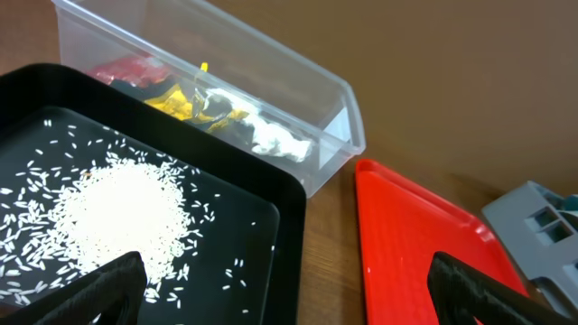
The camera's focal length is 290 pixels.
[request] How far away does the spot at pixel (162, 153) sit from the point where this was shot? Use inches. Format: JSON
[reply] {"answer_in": 12}
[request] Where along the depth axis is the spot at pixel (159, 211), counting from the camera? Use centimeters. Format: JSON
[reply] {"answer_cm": 25}
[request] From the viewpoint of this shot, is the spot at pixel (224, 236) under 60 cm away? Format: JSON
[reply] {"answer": true}
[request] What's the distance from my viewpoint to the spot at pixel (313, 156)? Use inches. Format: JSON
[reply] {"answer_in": 12}
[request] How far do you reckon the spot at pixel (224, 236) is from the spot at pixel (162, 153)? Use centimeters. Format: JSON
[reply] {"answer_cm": 11}
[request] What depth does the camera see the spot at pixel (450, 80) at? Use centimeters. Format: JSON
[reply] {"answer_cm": 55}
